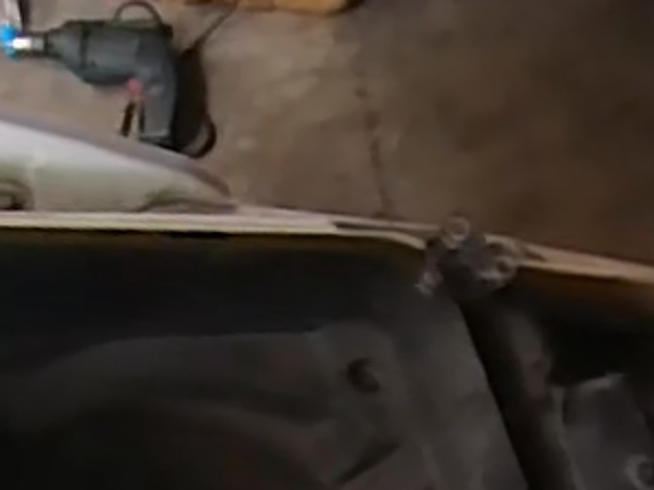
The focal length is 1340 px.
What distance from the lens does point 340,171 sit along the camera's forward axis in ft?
5.66

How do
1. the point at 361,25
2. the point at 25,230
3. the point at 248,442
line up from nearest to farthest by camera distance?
1. the point at 25,230
2. the point at 248,442
3. the point at 361,25

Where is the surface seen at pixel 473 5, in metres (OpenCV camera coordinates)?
(0.209, -0.342, 1.933)

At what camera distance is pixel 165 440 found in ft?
2.55

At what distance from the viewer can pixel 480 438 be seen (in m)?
0.71

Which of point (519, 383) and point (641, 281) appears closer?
point (519, 383)

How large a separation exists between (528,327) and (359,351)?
11.4 centimetres

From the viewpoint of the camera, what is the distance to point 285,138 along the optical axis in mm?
1754

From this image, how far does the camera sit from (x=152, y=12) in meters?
1.86

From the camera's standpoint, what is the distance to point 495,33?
191.1cm

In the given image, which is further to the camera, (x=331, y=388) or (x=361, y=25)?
(x=361, y=25)

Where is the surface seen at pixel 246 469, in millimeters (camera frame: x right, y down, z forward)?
(-47, 131, 784)

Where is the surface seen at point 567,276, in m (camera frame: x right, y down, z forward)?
(0.140, 0.019, 0.790)

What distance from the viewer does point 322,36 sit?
1891mm

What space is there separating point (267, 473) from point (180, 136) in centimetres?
99.7

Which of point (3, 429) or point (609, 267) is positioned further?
point (609, 267)

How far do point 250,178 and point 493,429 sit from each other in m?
1.02

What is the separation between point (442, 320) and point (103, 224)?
0.19 m

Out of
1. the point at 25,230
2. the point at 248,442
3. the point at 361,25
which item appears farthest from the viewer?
the point at 361,25

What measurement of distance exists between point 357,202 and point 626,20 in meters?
0.51

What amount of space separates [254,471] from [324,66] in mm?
1137

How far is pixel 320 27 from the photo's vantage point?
1.90m

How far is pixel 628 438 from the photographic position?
720 mm
